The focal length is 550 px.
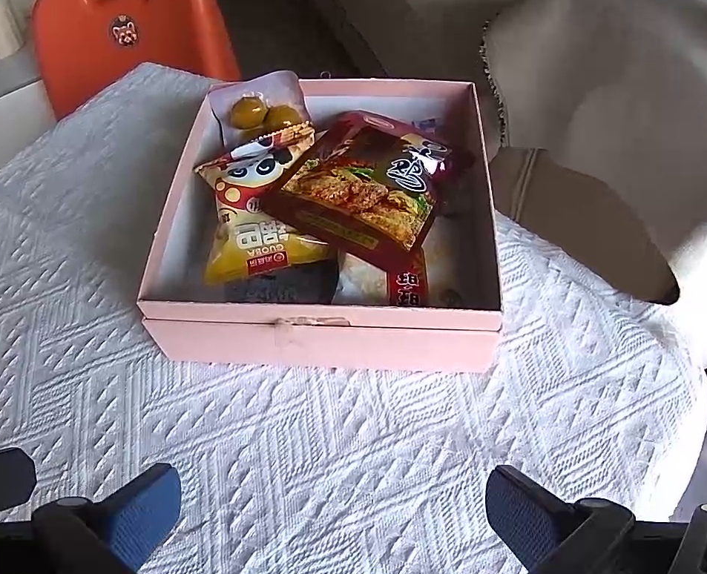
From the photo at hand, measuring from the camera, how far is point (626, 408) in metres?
0.310

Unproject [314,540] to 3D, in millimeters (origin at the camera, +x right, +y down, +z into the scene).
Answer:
(-20, 138, 279)

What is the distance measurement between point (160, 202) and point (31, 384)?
0.174 m

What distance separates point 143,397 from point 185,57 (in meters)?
0.536

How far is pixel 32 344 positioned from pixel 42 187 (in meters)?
0.168

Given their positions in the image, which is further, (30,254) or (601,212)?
(601,212)

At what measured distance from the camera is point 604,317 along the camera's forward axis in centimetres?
34.6

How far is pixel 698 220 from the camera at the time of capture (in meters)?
0.315

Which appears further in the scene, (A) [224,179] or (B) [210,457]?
(A) [224,179]

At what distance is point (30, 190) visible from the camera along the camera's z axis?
1.453 feet

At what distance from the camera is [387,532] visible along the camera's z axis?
28.0 centimetres

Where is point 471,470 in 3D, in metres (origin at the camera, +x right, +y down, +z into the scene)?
(0.067, 0.102, 0.294)

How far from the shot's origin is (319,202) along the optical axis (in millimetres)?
335

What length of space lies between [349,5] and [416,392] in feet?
3.302

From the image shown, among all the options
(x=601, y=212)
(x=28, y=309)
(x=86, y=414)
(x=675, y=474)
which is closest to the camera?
(x=675, y=474)

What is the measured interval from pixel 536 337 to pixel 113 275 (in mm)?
300

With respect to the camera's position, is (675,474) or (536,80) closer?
(675,474)

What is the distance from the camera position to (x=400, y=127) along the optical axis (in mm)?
378

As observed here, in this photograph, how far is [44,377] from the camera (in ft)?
1.112

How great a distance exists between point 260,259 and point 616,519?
0.904 feet

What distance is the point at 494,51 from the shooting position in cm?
52.6

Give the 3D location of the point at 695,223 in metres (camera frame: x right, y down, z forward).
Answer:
(0.227, -0.047, 0.316)

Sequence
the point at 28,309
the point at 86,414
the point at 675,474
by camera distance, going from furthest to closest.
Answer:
the point at 28,309 > the point at 86,414 > the point at 675,474
